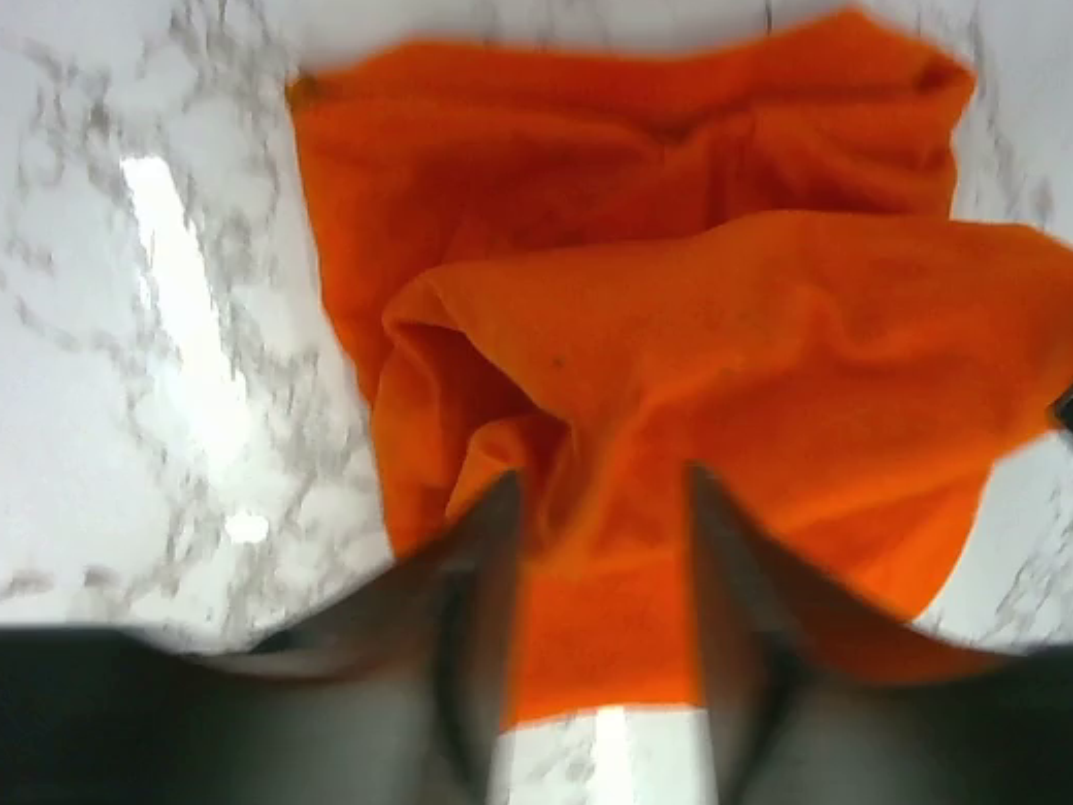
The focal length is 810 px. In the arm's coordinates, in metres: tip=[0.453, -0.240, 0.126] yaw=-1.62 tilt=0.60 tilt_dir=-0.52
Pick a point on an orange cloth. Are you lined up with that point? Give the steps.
Orange cloth: at (582, 292)
Spot straight below the gripper: (497, 319)
Offset right in the picture ~ 0.012 m
Offset up in the picture ~ 0.022 m
Picture right, in the arm's axes = (cos(yaw), sin(yaw)) = (cos(-1.62), sin(-1.62)) = (-0.049, -0.999)
Picture up, in the arm's axes = (-sin(yaw), cos(yaw)) = (0.999, -0.049)
Move = offset right * picture right + offset up * picture up = 0.012 * (-0.049, -0.999) + 0.022 * (0.999, -0.049) = (0.021, -0.013) m
Goal = tip + move = (0.453, -0.240) + (0.021, -0.013) = (0.474, -0.253) m
Distance to move = sqrt(0.021**2 + (-0.013)**2) = 0.025 m
Lined up (within 0.02 m)? 0.025 >= 0.02, so no
